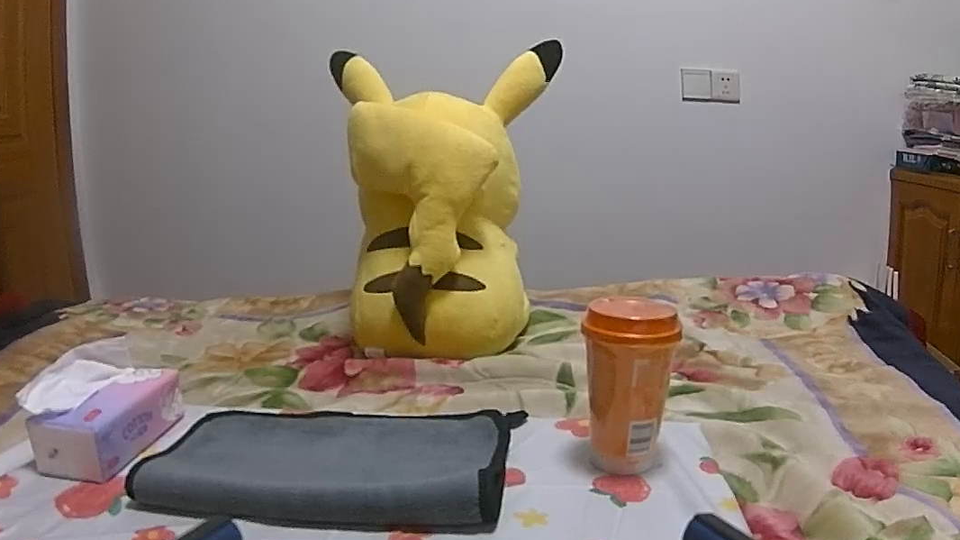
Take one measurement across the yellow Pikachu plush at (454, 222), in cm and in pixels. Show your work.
Physical size ≈ 35.3 cm
Edge pixels: (448, 95), (462, 357)
Size in pixels = √((462 - 448)² + (357 - 95)²) = 262 px
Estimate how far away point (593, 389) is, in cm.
53.5
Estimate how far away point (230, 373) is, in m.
0.862
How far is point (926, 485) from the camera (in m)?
0.502
